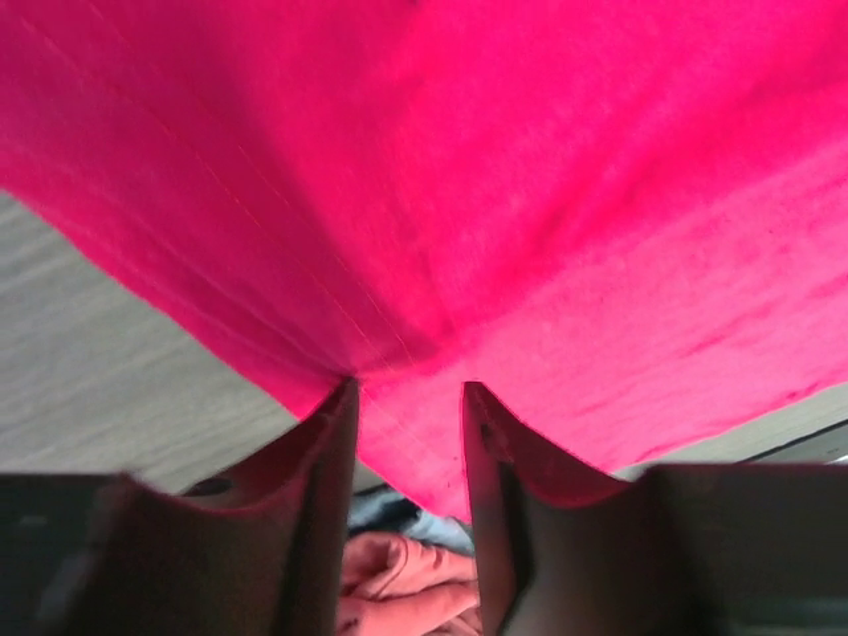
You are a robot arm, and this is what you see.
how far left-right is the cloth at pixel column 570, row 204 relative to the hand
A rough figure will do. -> right by 4 cm
